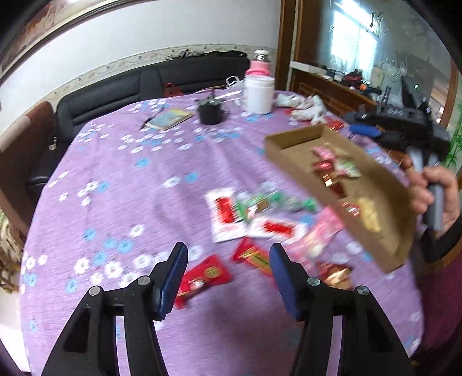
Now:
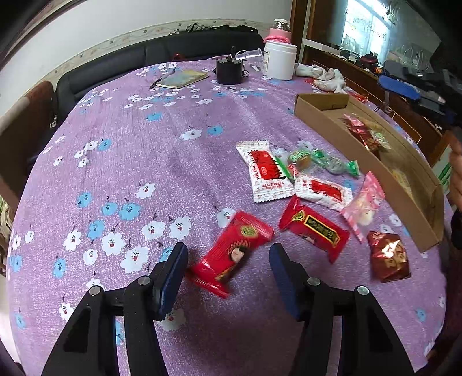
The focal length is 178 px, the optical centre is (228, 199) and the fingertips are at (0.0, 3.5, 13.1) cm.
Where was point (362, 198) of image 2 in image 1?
[313, 232]
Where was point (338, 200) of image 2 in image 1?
[290, 236]
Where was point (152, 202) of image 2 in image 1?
[141, 239]
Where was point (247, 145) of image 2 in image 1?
[215, 192]
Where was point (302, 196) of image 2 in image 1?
[253, 236]
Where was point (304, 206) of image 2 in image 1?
[254, 244]
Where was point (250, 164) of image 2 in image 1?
[215, 210]
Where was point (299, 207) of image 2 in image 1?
[249, 246]
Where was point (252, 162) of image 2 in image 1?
[217, 208]
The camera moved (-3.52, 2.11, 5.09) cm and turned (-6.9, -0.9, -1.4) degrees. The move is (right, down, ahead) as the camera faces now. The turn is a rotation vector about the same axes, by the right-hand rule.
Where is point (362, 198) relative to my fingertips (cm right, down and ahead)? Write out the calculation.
In image 1: (313, 232)
Lens distortion: too large to triangulate
Depth ≈ 14.6 cm
Right of the camera ≈ 14.0 cm
Down from the camera ≈ -0.1 cm
Offset = (right, down, depth) - fingertips = (14.0, -0.1, 14.6) - (0.0, 3.5, 13.1) = (14.0, -3.6, 1.5) cm
If I closed now, would that point be between the fingertips? no
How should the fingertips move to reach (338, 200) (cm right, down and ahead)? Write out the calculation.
In image 1: (290, 236)
Lens distortion: too large to triangulate
Depth ≈ 15.4 cm
Right of the camera ≈ 11.1 cm
Down from the camera ≈ 0.1 cm
Offset = (right, down, depth) - fingertips = (11.1, 0.1, 15.4) - (0.0, 3.5, 13.1) = (11.1, -3.4, 2.3) cm
If I closed now, would that point be between the fingertips? no
